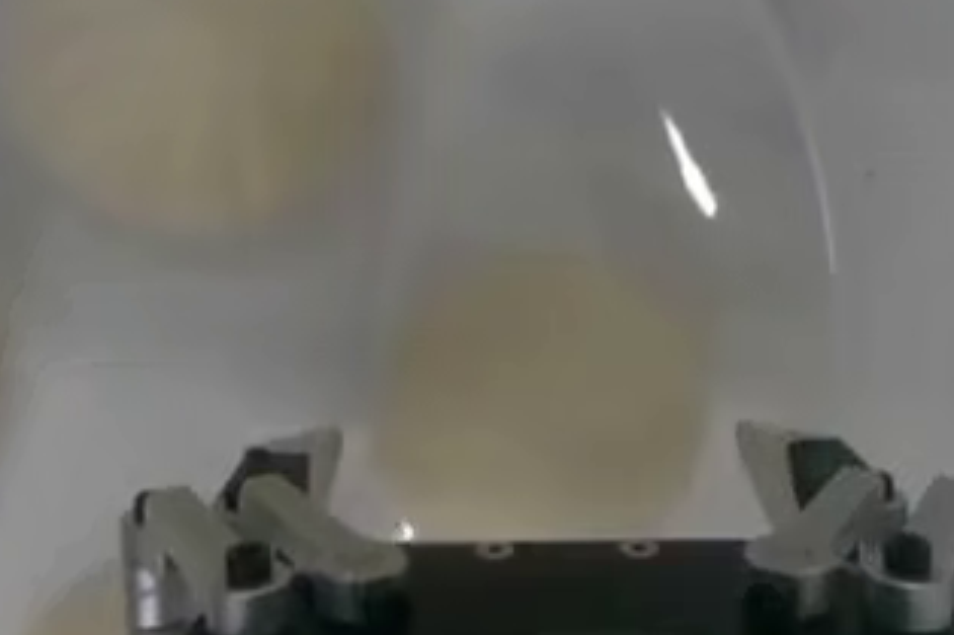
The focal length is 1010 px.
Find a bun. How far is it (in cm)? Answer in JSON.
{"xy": [545, 381], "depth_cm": 24.6}
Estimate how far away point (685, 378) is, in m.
0.252
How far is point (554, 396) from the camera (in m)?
0.246
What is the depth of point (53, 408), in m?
0.219
